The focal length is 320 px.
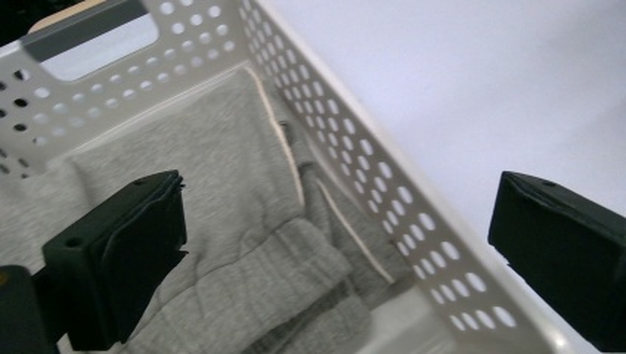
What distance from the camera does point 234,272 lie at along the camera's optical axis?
0.176 metres

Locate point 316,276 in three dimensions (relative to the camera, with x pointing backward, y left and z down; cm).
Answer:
(-16.6, -0.2, 5.1)

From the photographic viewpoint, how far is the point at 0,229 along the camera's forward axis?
7.52 inches

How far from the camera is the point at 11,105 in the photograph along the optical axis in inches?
8.56

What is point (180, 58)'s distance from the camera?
0.827 feet

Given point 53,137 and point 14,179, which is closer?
point 14,179

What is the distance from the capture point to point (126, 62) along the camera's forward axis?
0.234 meters

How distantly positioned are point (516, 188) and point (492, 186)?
149mm

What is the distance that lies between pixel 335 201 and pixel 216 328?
9.7 centimetres

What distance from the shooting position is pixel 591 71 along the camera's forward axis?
248 mm

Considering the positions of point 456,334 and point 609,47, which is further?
point 609,47

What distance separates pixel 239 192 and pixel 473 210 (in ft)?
0.501

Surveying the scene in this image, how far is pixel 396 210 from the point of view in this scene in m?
0.163

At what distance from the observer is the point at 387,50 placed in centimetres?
27.6

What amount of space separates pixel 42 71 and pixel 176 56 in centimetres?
8.6

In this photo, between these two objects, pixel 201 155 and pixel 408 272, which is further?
pixel 201 155

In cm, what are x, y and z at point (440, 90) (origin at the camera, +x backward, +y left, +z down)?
(-25.3, -10.1, -6.9)

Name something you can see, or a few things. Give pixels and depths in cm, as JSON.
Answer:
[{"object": "grey garment", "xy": [222, 221], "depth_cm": 20.0}]
